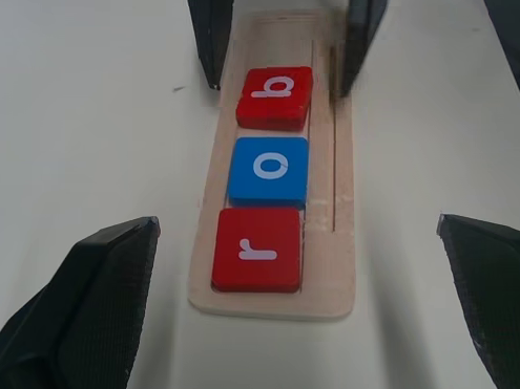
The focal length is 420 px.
(1) Hey, which is nearer the camera, the blue tile or the wooden tray?
Solution: the blue tile
(2) How far should the jaws open to grab the wooden tray in millimetres?
Solution: about 55 mm
(3) Estimate the real-world distance between the wooden tray at x=268, y=39 and the blue tile at x=270, y=167. Measure in millimetres.
Solution: about 82 mm
(4) The blue tile width in millimetres?
Solution: about 28 mm
